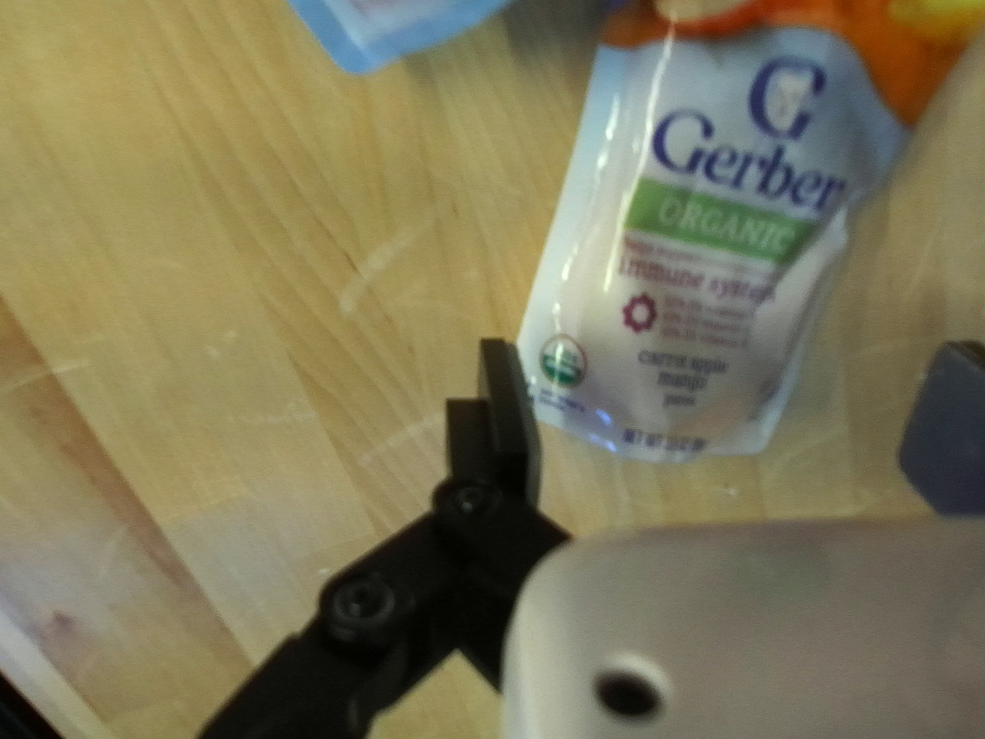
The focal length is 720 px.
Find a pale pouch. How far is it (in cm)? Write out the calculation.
Position in the image: (689, 274)
Edge pixels: (583, 115), (845, 250)
Span in pixels = √((845 - 583)² + (250 - 115)²) = 295 px
True span ≈ 6.8 cm
Distance = focal length × true span / span in pixels = 720 × 6.8 / 295 = 16.6 cm
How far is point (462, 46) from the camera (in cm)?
15.5
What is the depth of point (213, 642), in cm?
22.6
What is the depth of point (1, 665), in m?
0.223
